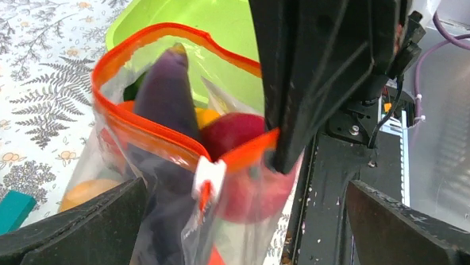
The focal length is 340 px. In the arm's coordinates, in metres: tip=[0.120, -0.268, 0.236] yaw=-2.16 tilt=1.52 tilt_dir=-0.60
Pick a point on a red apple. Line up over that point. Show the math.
Red apple: at (256, 189)
Where the gripper would land: (241, 199)
Gap right in the image ≈ 0.009 m
Gap up in the image ≈ 0.011 m
Image right, in the arm's axes = (cos(yaw), sin(yaw)) = (cos(-2.16), sin(-2.16)) = (-0.556, -0.831)
Image up, in the arm's axes = (-sin(yaw), cos(yaw)) = (0.831, -0.556)
Move = gap right × image right + gap up × image up = 0.009 × (-0.556, -0.831) + 0.011 × (0.831, -0.556) = (0.004, -0.014) m
Target = tip + move = (0.120, -0.268) + (0.004, -0.014) = (0.124, -0.282) m
Distance to move = √(0.004² + (-0.014)²) = 0.015 m
Lined up before the move (within 0.02 m)? 0.015 < 0.02, so yes
